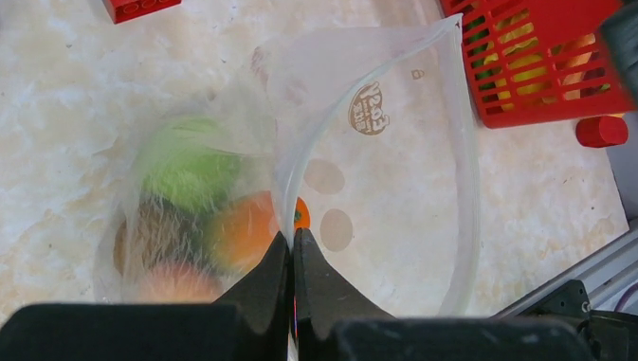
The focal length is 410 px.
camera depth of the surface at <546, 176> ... 56.5 cm
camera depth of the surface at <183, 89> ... 36.6 cm
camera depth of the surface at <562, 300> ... 54.0 cm
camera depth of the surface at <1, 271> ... 29.2 cm
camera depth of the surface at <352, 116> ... 44.0 cm
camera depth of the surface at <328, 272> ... 10.2 cm
